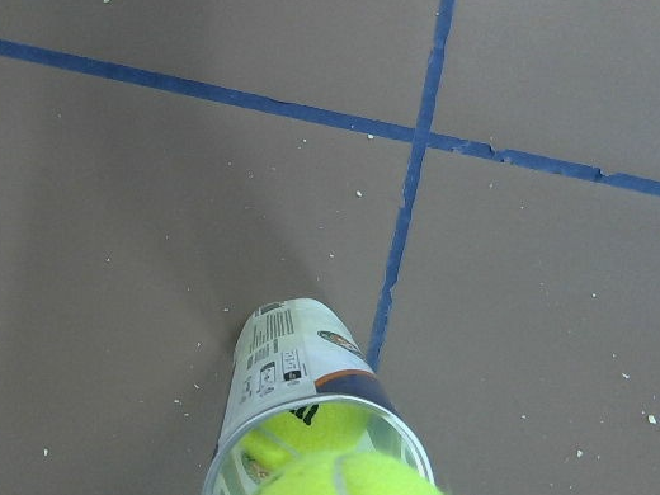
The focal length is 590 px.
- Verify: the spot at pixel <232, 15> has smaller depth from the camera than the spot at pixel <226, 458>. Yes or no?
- No.
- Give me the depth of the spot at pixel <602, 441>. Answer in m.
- 0.427 m.
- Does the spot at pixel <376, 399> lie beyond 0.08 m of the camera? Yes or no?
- Yes.
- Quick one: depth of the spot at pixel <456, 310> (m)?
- 0.407 m.
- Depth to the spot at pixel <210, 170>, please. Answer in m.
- 0.382 m.
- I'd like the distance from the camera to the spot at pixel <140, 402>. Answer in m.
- 0.391 m.
